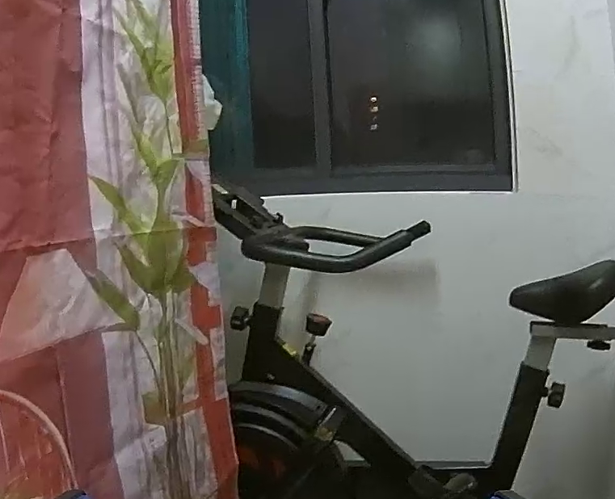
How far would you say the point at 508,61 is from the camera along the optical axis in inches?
56.12

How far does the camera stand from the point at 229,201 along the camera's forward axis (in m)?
1.308

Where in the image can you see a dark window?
[381, 24]

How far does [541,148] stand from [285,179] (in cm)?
70.7

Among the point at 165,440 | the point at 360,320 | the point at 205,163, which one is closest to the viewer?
the point at 165,440

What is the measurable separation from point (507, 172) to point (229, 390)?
0.886m

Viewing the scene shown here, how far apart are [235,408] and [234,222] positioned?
1.401 feet

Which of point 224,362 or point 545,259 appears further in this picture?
point 545,259

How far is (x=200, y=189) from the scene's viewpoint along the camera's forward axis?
1.155 m

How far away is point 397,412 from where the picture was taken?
152.3 centimetres

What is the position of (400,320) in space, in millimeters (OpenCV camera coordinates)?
(237, 180, 1523)

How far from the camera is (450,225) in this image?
4.874ft

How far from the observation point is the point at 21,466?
64.8cm

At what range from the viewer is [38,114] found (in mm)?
720

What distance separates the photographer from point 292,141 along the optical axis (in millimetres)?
1739

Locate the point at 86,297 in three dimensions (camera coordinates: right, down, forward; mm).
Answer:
(-311, 61, 810)

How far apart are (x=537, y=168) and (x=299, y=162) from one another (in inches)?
26.36

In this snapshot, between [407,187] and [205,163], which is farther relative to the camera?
[407,187]
